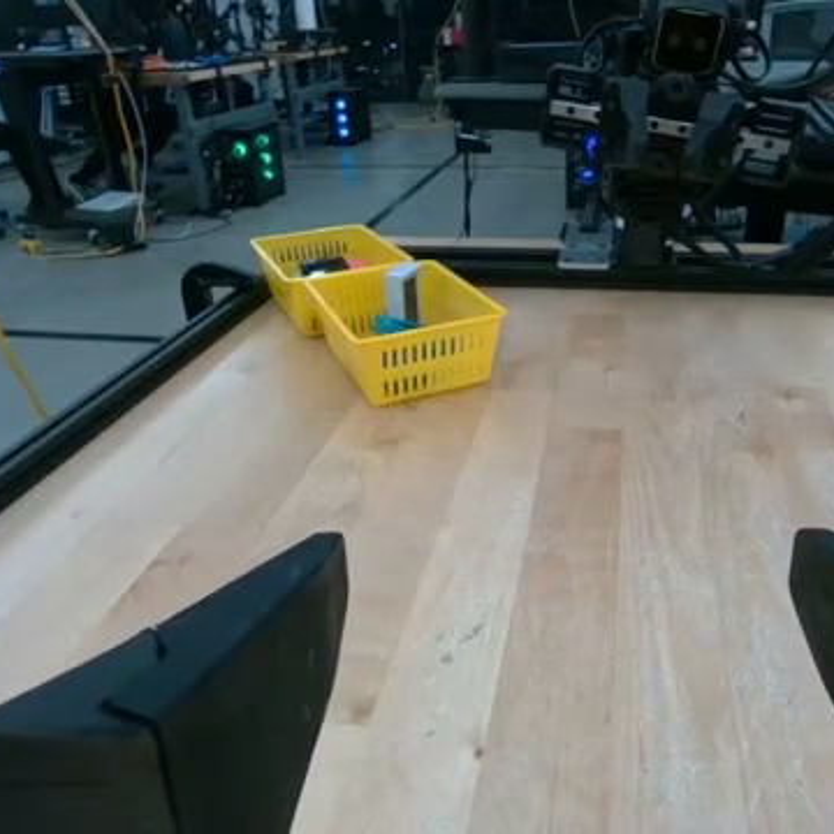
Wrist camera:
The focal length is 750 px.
**The yellow tray @ 415,362, relative to the gripper: left side or right side?**
left

**Along the approach vector, what's the offset from the TCP to the yellow tray @ 415,362, in metres?**
0.403

